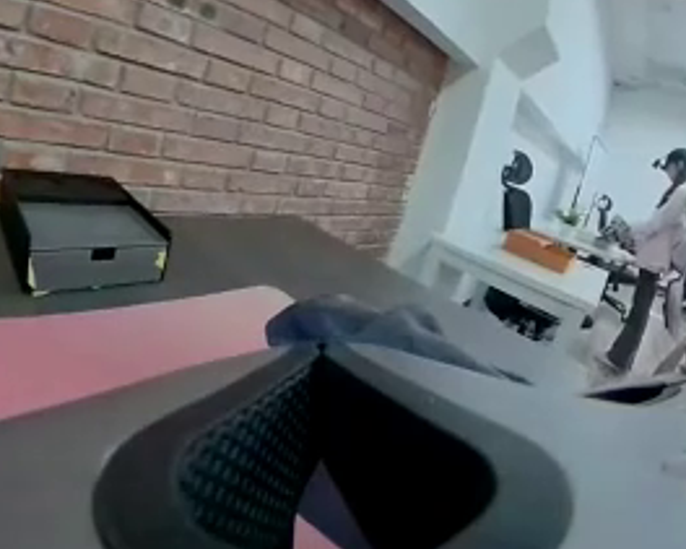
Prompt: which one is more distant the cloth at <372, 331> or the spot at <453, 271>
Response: The spot at <453, 271>.

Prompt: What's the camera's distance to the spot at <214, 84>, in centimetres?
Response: 72.4 centimetres.

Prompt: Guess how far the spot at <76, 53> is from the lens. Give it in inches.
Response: 19.6 inches.

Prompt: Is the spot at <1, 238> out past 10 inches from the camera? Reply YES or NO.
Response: YES.

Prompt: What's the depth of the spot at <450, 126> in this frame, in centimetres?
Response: 142.8 centimetres.

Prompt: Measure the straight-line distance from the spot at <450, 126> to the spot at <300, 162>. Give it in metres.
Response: 0.727 metres.

